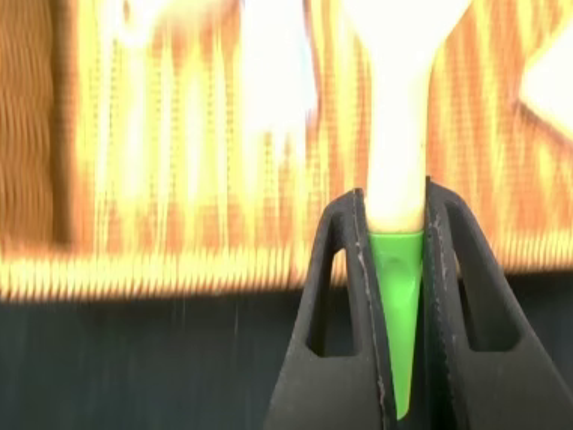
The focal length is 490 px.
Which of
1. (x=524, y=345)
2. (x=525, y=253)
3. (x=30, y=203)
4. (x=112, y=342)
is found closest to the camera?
(x=524, y=345)

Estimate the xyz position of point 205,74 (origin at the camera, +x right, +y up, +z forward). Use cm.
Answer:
(-4.4, 7.9, 28.1)

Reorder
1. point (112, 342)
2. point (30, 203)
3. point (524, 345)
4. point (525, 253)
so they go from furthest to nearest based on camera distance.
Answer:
1. point (112, 342)
2. point (30, 203)
3. point (525, 253)
4. point (524, 345)

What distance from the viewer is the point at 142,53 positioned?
28.2 cm

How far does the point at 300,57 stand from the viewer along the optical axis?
0.887ft

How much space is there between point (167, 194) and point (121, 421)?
0.12 metres

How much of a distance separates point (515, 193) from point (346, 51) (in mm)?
129

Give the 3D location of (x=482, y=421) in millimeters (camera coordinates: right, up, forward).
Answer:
(28, -29, 65)

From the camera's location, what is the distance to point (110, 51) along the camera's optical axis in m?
0.28

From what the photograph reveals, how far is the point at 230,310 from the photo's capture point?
0.27 m

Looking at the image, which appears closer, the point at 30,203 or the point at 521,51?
the point at 30,203

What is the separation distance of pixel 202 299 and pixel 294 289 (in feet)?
0.16

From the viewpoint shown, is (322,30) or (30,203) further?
(322,30)

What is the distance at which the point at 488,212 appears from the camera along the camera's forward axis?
0.27 metres

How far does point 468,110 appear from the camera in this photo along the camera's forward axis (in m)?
0.28

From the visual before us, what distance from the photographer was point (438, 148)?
0.27 metres

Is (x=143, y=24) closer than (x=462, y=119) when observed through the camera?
Yes

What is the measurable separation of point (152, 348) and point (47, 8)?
189 mm

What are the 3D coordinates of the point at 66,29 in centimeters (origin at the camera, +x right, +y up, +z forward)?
(-11.8, 10.1, 28.2)

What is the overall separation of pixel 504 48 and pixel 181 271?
229 millimetres

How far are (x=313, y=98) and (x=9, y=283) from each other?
0.17m

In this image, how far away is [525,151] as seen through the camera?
0.27 metres

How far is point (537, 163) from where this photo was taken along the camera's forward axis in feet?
0.89
